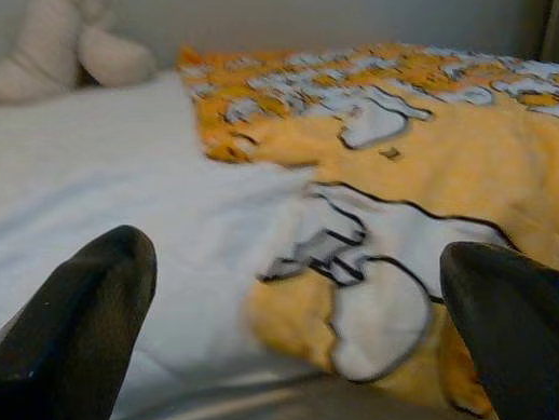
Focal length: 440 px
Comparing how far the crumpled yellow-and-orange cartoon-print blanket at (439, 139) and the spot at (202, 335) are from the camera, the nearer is the spot at (202, 335).
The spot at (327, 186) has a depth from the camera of 0.487m.
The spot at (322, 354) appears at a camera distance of 0.366m.
